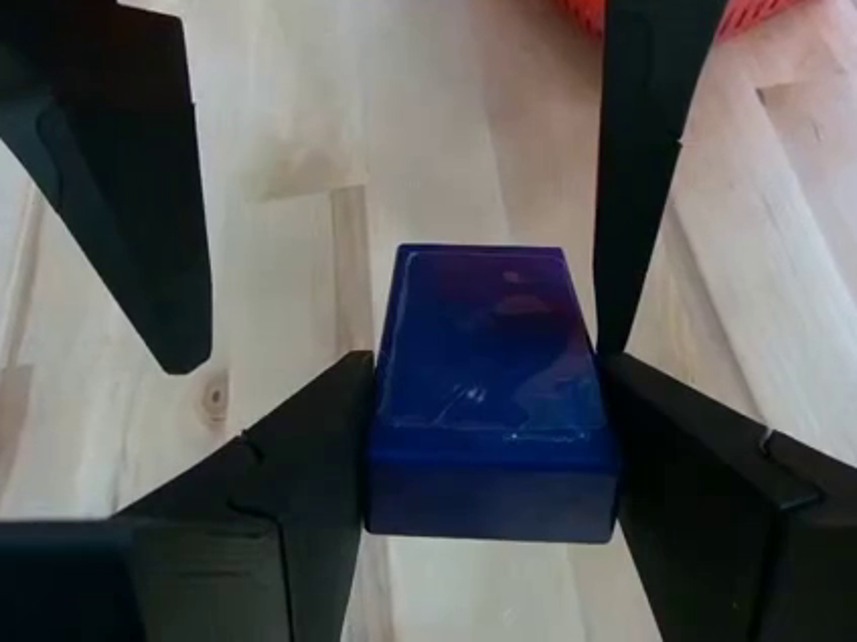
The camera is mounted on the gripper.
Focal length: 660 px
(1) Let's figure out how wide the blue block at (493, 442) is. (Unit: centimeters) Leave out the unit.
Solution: 3.1
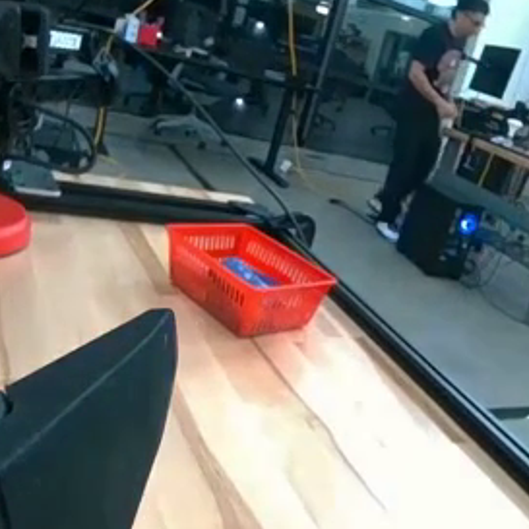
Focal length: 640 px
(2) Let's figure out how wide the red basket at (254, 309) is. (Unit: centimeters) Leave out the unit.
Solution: 16.9
